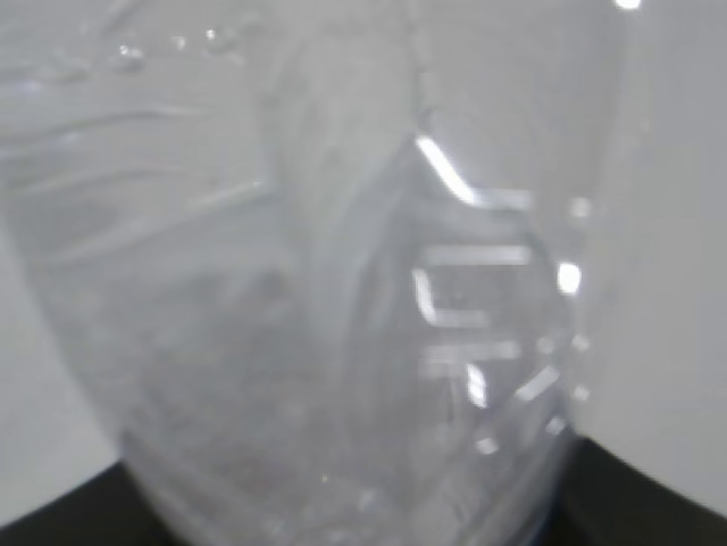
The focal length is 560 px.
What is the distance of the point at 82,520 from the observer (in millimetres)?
63

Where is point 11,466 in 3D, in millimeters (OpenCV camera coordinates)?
(-168, 101, 265)

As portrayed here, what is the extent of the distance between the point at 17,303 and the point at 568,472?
28.1 cm

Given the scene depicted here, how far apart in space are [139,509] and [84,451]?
29.1 centimetres

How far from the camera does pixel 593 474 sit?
0.237ft

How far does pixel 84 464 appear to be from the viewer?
0.313 m

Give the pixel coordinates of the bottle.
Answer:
(331, 284)

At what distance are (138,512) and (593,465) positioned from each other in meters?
0.058

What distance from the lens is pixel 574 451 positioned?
79mm

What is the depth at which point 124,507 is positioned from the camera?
0.216 feet

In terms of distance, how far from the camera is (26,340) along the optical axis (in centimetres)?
27.8

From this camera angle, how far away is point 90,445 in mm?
318

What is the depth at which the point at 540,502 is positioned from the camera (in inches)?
2.70

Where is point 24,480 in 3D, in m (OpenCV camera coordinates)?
(-0.166, 0.111, 0.272)
